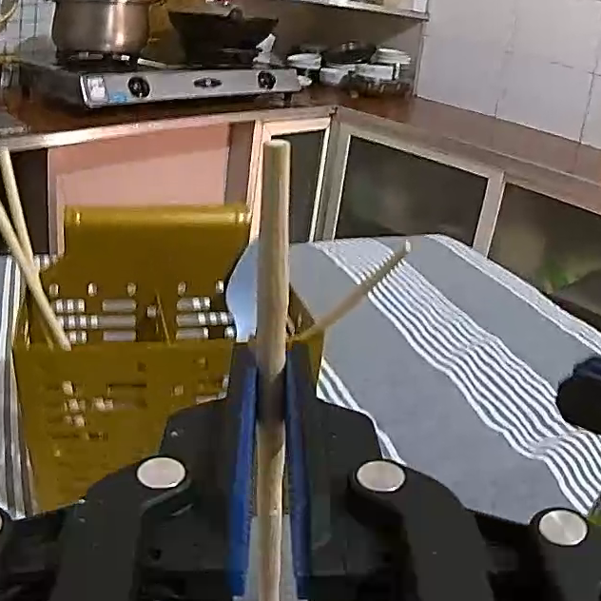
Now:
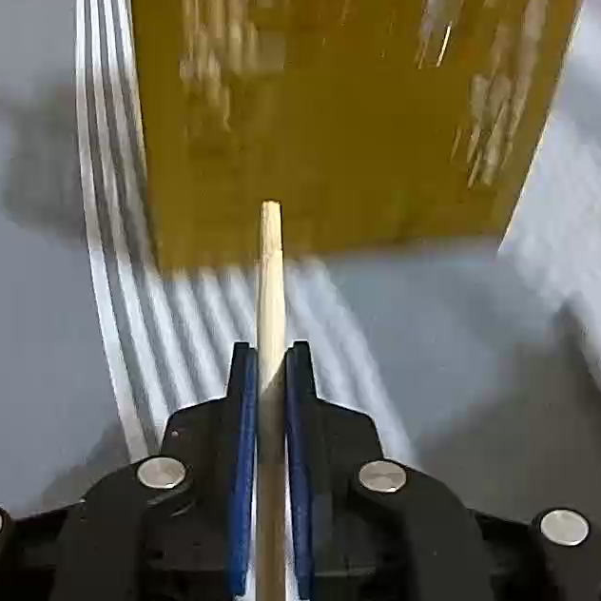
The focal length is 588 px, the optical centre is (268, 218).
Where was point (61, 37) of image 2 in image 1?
out of view
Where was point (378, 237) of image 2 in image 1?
hidden
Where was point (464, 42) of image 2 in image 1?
hidden
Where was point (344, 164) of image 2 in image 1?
hidden
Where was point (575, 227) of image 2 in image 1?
hidden
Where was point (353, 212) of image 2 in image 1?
hidden
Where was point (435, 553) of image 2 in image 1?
on the gripper
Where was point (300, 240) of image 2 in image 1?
hidden
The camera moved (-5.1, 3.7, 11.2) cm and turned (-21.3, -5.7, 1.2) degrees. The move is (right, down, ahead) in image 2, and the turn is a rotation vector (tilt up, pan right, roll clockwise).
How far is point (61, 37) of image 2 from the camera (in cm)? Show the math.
In image 1: out of view, so can't triangulate
Depth: about 36.8 cm
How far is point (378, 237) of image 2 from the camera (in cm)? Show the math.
In image 1: hidden, so can't triangulate
Depth: about 22.9 cm
